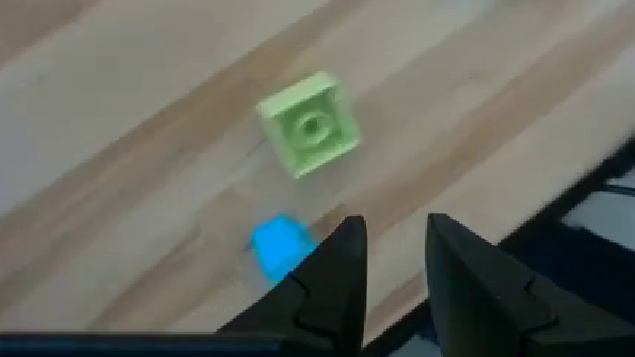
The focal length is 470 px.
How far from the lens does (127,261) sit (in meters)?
0.221

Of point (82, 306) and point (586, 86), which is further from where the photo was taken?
point (586, 86)

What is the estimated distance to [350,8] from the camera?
204 mm

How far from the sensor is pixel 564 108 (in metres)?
0.270

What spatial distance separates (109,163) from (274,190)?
0.072 m

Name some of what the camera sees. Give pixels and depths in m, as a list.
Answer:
- small blue brick [277,245]: 0.216 m
- yellow-green brick [310,126]: 0.201 m

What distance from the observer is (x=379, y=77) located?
0.729 feet

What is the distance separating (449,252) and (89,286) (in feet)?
0.616

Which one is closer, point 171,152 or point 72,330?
point 171,152

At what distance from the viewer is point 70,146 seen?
19.3cm

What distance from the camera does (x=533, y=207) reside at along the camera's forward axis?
0.295 meters

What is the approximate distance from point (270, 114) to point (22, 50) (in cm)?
9.0

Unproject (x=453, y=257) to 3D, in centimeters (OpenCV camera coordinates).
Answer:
(2.4, 1.4, 8.3)

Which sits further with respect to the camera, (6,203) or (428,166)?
(428,166)

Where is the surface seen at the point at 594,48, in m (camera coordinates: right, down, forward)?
(0.162, -0.076, 0.258)

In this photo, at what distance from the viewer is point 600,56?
0.262m

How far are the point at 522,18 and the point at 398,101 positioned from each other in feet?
0.264

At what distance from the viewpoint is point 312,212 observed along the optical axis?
0.793 ft
